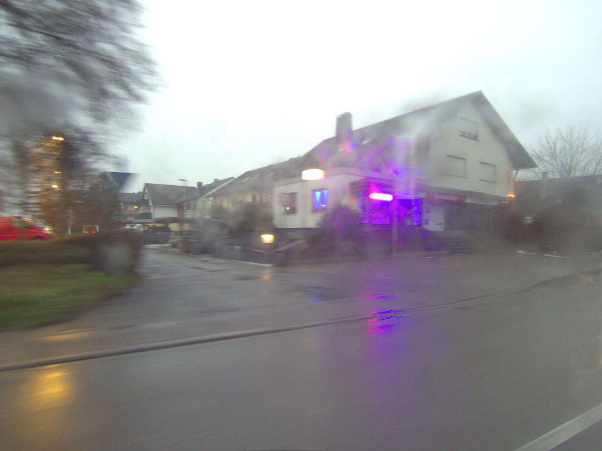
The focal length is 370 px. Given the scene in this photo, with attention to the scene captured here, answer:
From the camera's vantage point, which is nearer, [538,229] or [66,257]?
[66,257]

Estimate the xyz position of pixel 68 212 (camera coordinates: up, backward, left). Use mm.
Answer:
(787, -22978, 14817)

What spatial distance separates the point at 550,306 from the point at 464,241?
17.0 m

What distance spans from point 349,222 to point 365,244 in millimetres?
1328

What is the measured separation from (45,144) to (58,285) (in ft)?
9.11

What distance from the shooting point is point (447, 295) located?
889 centimetres

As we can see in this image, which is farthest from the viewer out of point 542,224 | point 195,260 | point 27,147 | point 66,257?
point 542,224

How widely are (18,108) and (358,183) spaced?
1692 cm

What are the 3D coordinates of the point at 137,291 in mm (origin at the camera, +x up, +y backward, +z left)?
(-1416, -8105, 3649)

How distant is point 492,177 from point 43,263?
30.4 meters

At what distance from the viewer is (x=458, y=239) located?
23640 millimetres

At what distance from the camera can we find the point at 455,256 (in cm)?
1904

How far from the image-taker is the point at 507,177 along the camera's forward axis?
3222 cm

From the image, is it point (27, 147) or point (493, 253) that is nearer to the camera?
point (27, 147)

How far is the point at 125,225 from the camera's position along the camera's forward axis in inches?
425

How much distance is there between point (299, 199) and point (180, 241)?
8.52m

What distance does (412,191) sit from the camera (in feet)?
59.1

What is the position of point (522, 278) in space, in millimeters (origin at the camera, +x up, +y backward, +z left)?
(-1642, -12126, -7054)

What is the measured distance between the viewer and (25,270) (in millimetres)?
9131

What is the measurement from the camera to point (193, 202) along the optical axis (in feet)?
81.1

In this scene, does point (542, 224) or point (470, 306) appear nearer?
point (470, 306)

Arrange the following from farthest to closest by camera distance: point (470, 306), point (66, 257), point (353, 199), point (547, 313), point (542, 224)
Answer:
point (542, 224) > point (353, 199) > point (66, 257) > point (470, 306) > point (547, 313)

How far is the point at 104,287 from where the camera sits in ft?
26.3
